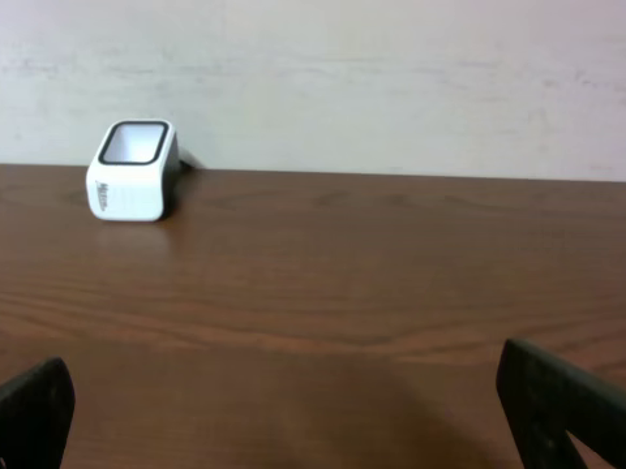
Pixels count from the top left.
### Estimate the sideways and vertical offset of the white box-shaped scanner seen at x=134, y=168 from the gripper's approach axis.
left 157 millimeters and down 59 millimeters

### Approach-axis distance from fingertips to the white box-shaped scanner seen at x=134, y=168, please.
383 millimeters

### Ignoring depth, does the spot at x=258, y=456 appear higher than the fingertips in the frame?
no

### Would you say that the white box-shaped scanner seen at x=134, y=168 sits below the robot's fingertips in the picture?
no

